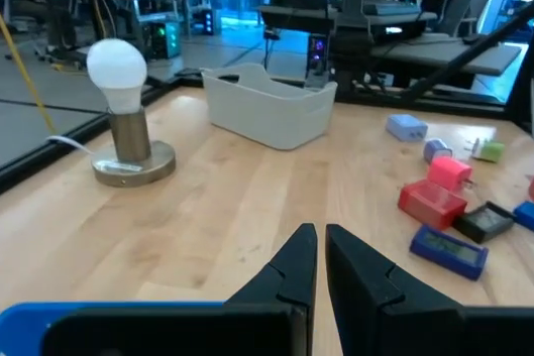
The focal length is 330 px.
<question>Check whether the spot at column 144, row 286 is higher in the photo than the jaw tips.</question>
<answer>no</answer>
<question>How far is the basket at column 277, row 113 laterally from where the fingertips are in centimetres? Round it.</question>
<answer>3 cm left</answer>
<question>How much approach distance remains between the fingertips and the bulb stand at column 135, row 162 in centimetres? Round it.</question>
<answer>approximately 28 cm</answer>
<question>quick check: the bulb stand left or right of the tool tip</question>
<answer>left</answer>
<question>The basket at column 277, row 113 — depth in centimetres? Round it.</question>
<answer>approximately 47 cm</answer>
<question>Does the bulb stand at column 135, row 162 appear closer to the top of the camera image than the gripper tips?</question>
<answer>yes</answer>
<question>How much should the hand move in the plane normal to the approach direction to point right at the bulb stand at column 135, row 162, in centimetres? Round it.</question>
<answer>20 cm left, then 6 cm down</answer>
